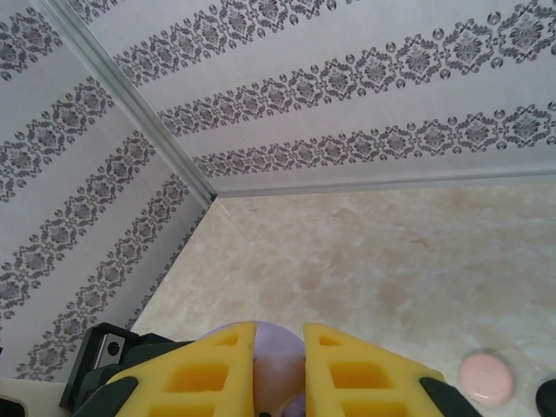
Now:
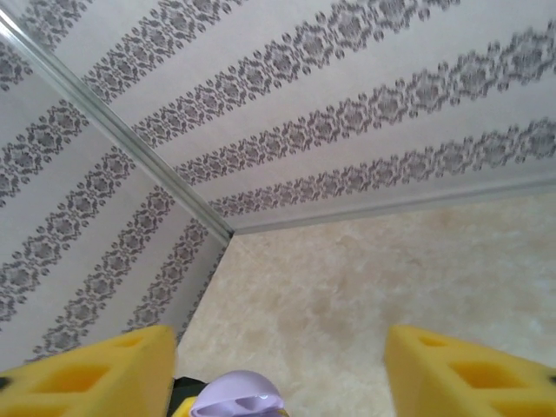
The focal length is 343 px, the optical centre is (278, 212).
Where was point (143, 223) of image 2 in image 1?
[117, 171]
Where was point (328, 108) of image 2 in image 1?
[348, 57]
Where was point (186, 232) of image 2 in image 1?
[164, 188]
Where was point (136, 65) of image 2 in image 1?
out of view
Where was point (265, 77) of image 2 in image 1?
[280, 9]
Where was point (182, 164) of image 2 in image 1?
[169, 110]
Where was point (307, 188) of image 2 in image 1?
[306, 153]
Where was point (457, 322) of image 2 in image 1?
[466, 311]
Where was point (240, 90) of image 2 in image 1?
[248, 23]
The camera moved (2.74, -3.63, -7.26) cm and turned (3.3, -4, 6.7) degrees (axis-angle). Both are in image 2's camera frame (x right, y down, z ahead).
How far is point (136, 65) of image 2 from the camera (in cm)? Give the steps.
Same point in image 1: out of view, so can't triangulate
Depth by eye ≈ 64.9 cm
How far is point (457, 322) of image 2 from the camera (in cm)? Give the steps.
Same point in image 1: (466, 311)
Lens distortion: small
Without the rotation = (466, 311) rotated by (-3.3, 4, -6.7) degrees = (514, 312)
Shift in x = 514 − 457 = 57 px
Pixels from centre = 514 − 278 = 236 px
Depth = (focal length × move right − pixels from centre × move ahead) / shift = (343 × 2.74 − 236 × (-7.26)) / 57 = (939.82 − (-1713.36)) / 57 = 2653.18 / 57 = 46.5 cm
